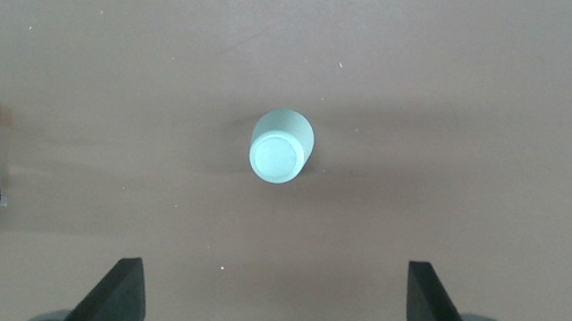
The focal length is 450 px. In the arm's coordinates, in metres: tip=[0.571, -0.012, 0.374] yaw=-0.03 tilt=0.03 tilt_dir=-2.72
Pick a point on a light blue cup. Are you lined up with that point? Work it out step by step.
Light blue cup: pixel (282, 139)
Where the gripper would land: (307, 118)
Gap right in the picture ≈ -0.023 m
Gap up in the picture ≈ -0.009 m
Picture right, in the arm's axes = (cos(yaw), sin(yaw)) = (cos(-0.03), sin(-0.03)) = (1.000, -0.030)
Picture up, in the arm's axes = (-sin(yaw), cos(yaw)) = (0.030, 1.000)
Move = gap right × picture right + gap up × picture up = -0.023 × (1.000, -0.030) + (-0.009) × (0.030, 1.000) = (-0.023, -0.008) m
Target = tip + move = (0.571, -0.012) + (-0.023, -0.008) = (0.548, -0.020) m
Distance to move = √((-0.023)² + (-0.008)²) = 0.024 m
Lined up (within 0.02 m)? 0.024 ≥ 0.02, so no
